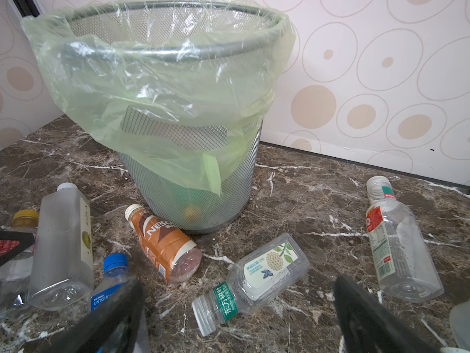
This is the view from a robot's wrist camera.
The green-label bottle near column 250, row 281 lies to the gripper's right.
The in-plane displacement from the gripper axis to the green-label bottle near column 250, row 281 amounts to 1.7 cm to the right and 14.0 cm down.
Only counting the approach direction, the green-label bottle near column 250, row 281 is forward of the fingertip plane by 10.6 cm.
